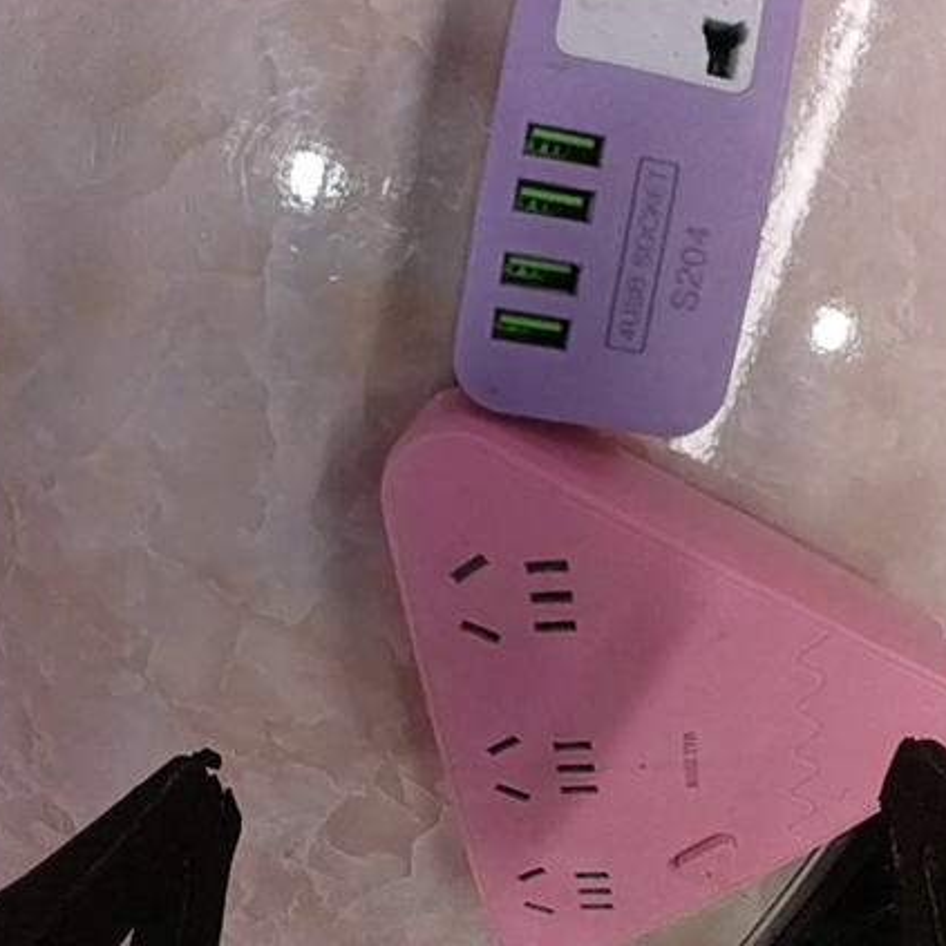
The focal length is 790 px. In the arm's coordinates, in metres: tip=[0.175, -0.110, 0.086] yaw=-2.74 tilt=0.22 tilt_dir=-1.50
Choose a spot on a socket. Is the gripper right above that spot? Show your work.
Socket: pixel (672, 701)
Where the gripper would land: (531, 619)
Offset right in the picture ≈ 0.026 m
Offset up in the picture ≈ -0.019 m
Picture right, in the arm's axes = (cos(yaw), sin(yaw)) = (cos(-2.74), sin(-2.74)) = (-0.920, -0.391)
Picture up, in the arm's axes = (-sin(yaw), cos(yaw)) = (0.391, -0.920)
Move = offset right · picture right + offset up · picture up = 0.026 · (-0.920, -0.391) + (-0.019) · (0.391, -0.920) = (-0.031, 0.007) m
New position = tip + move = (0.175, -0.110) + (-0.031, 0.007) = (0.144, -0.103) m
Length of the move = √((-0.031)² + 0.007²) = 0.032 m
Lined up (within 0.02 m)? 0.032 ≥ 0.02, so no
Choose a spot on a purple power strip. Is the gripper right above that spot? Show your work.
Purple power strip: pixel (627, 184)
Where the gripper would land: (531, 619)
Offset right in the picture ≈ 0.018 m
Offset up in the picture ≈ 0.077 m
Picture right, in the arm's axes = (cos(yaw), sin(yaw)) = (cos(-2.74), sin(-2.74)) = (-0.920, -0.391)
Picture up, in the arm's axes = (-sin(yaw), cos(yaw)) = (0.391, -0.920)
Move = offset right · picture right + offset up · picture up = 0.018 · (-0.920, -0.391) + 0.077 · (0.391, -0.920) = (0.014, -0.078) m
New position = tip + move = (0.175, -0.110) + (0.014, -0.078) = (0.189, -0.188) m
Length of the move = √(0.014² + (-0.078)²) = 0.079 m
Lined up (within 0.02 m)? 0.079 ≥ 0.02, so no
